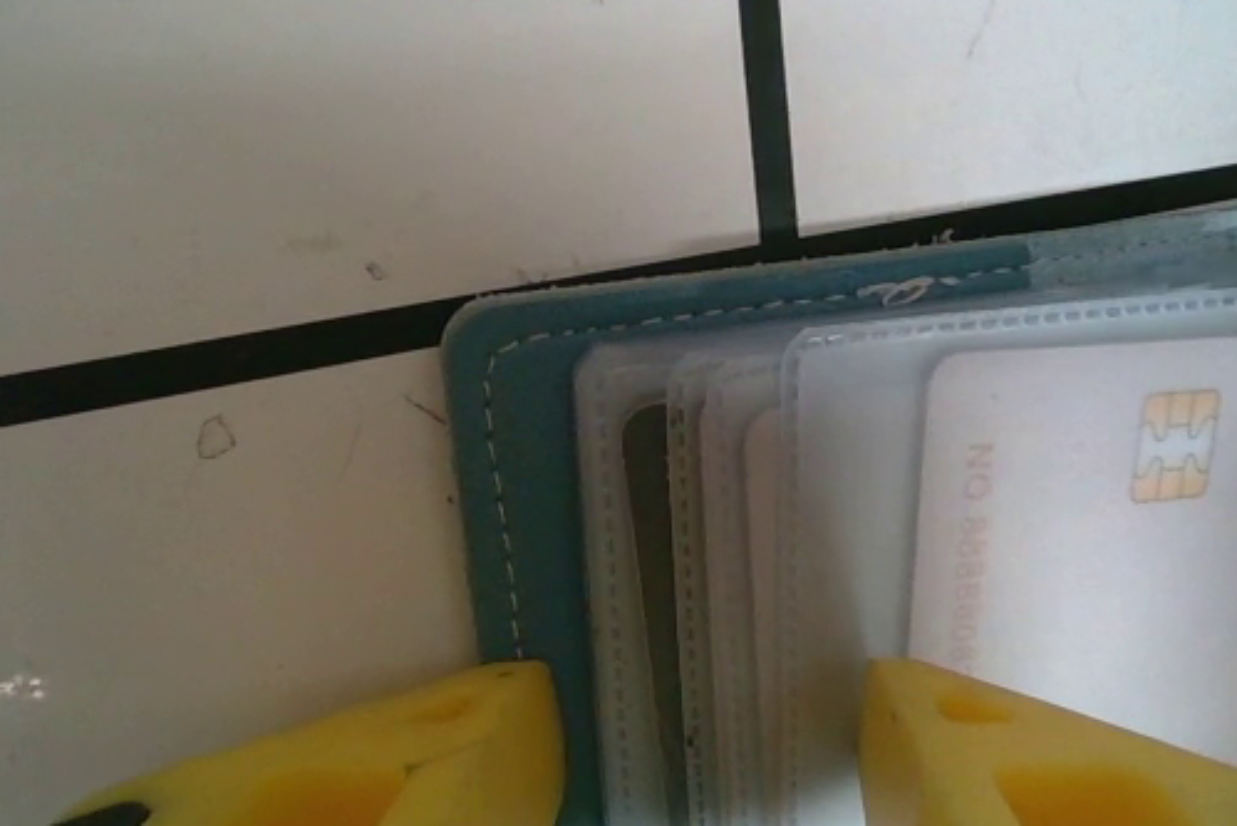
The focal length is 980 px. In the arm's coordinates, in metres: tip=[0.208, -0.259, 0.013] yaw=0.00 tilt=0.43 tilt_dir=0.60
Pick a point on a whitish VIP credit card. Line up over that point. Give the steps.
Whitish VIP credit card: pixel (1089, 514)
Going straight down, the gripper lands at: (701, 702)
Offset right in the picture: about 0.038 m
Offset up in the picture: about 0.017 m
Picture right, in the arm's axes = (cos(yaw), sin(yaw)) = (cos(0.00), sin(0.00)) = (1.000, 0.000)
Picture up, in the arm's axes = (-sin(yaw), cos(yaw)) = (0.000, 1.000)
Move = offset right * picture right + offset up * picture up = 0.038 * (1.000, 0.000) + 0.017 * (0.000, 1.000) = (0.038, 0.017) m
New position = tip + move = (0.208, -0.259) + (0.038, 0.017) = (0.246, -0.242) m
Length of the move = sqrt(0.038^2 + 0.017^2) = 0.042 m
Lined up before moving (within 0.02 m)? 0.042 >= 0.02, so no
